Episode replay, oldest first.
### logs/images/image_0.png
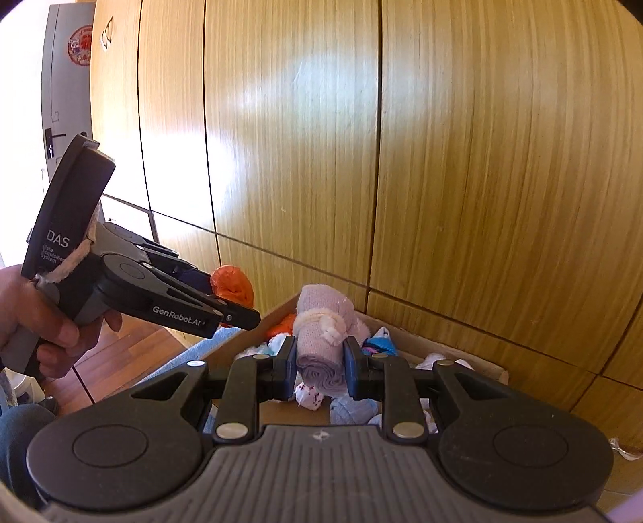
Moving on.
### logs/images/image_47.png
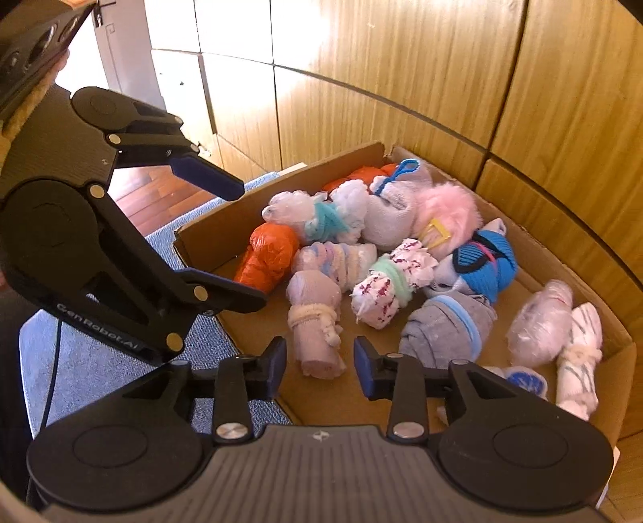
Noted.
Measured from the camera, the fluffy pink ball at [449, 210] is 0.204 meters away.
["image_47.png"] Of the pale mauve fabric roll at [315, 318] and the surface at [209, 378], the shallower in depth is the surface at [209, 378].
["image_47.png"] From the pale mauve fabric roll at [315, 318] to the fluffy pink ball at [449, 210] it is 0.126 meters.
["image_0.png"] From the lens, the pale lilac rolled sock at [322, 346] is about 0.120 meters away.
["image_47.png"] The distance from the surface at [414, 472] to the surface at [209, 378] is 0.066 meters.
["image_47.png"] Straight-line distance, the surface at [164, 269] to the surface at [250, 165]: 0.594 meters.
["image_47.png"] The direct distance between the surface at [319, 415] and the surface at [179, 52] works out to 0.948 meters.
